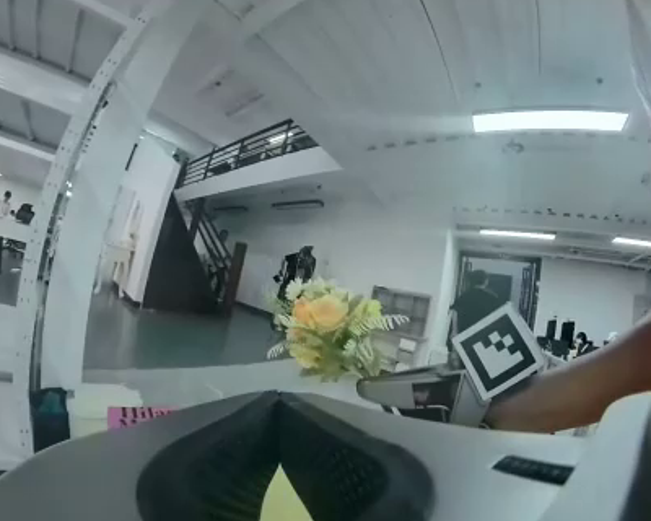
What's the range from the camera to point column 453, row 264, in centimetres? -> The camera is 419.3 centimetres from point column 453, row 264.
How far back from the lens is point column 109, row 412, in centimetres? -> Somewhere near 29.6 centimetres.
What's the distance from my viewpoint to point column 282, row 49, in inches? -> Its depth is about 65.2 inches.
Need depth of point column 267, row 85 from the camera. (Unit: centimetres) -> 174.9 centimetres, roughly.
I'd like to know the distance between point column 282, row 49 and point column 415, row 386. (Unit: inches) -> Looks like 94.3 inches.
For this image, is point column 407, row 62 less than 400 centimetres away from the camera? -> Yes.
